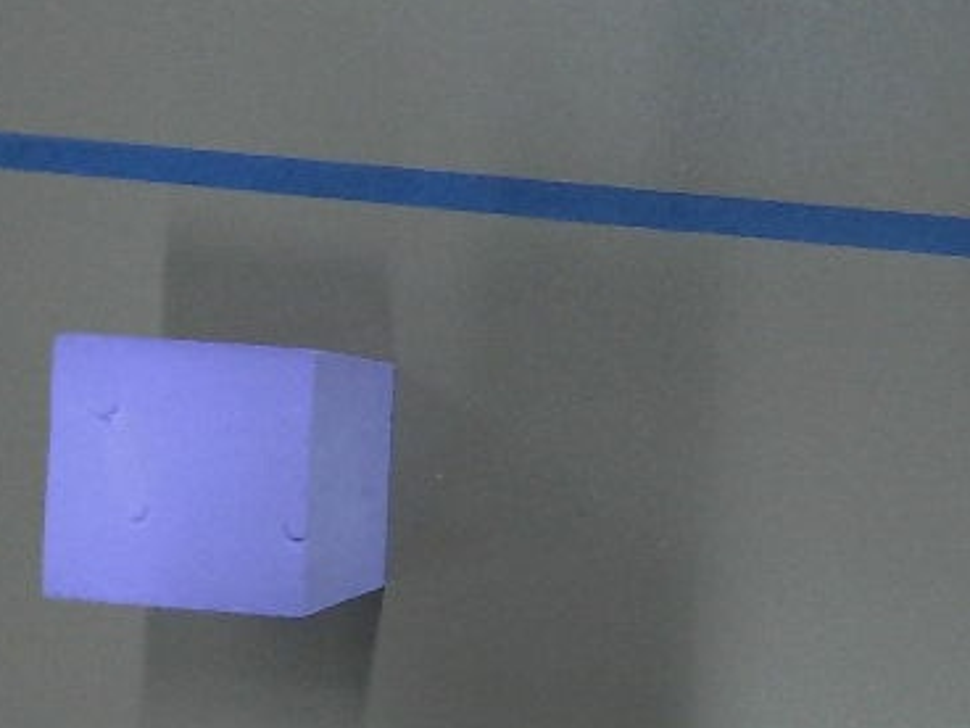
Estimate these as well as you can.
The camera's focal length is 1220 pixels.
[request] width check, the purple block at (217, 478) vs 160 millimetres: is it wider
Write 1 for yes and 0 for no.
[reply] 0
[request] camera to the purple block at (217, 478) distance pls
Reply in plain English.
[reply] Looking through the camera, the purple block at (217, 478) is about 268 millimetres away.
